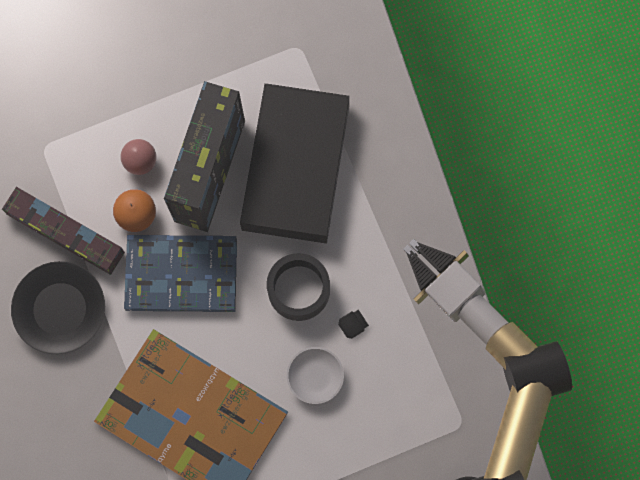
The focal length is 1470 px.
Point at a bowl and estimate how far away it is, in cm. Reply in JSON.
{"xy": [315, 375], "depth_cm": 226.0}
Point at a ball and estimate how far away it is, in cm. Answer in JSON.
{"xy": [138, 156], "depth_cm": 228.9}
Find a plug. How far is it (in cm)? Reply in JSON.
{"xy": [353, 324], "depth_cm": 227.4}
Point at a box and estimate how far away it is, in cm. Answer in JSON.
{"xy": [205, 156], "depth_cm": 219.0}
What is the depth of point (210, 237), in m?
2.295
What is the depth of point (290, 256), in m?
2.258
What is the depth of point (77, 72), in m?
2.382
